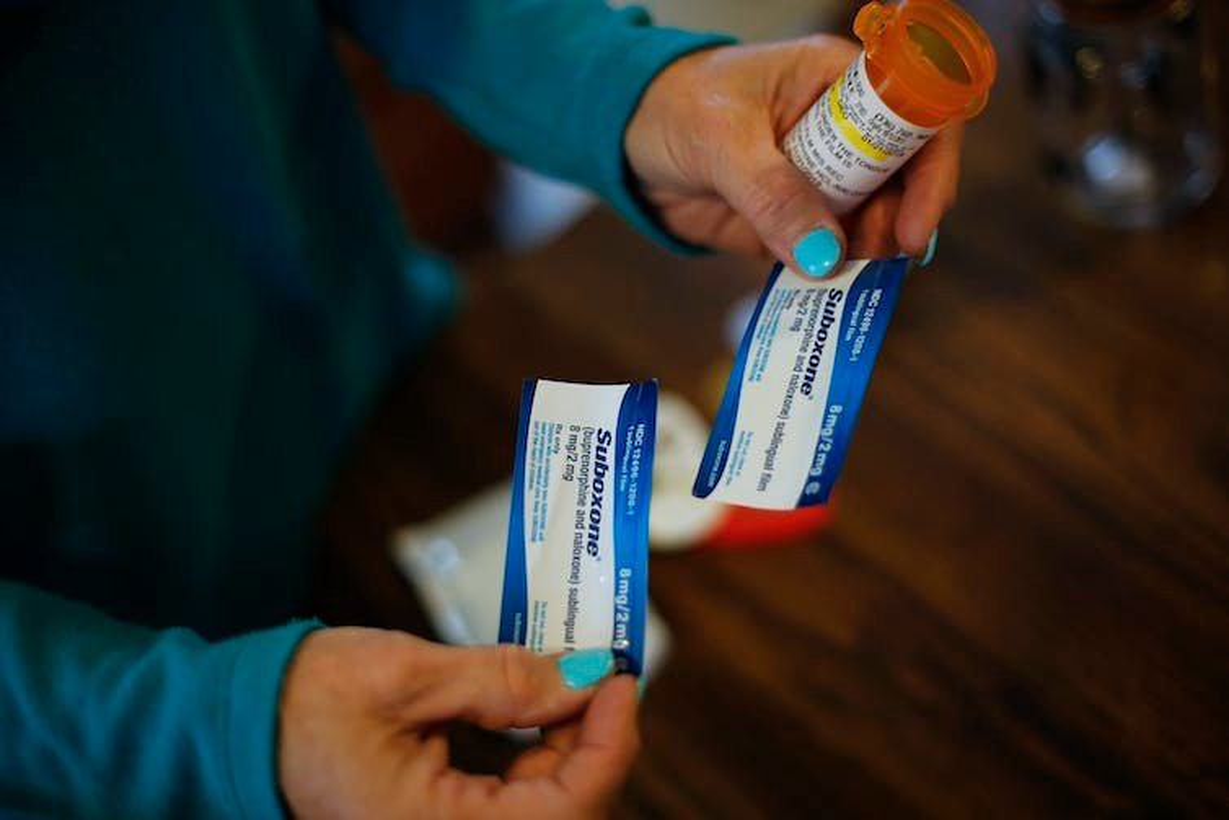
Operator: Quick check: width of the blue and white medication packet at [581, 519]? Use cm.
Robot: 3.9 centimetres.
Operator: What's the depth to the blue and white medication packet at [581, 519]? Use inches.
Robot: 17.0 inches.
